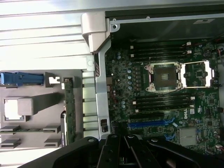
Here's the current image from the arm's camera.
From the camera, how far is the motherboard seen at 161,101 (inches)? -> Around 13.9in.
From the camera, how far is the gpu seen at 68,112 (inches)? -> Around 11.9in.
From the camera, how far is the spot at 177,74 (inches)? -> Around 13.8in.
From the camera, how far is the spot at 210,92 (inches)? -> Around 14.0in.
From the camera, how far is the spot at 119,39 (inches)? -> Around 11.8in.
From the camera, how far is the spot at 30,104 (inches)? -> Around 8.8in.
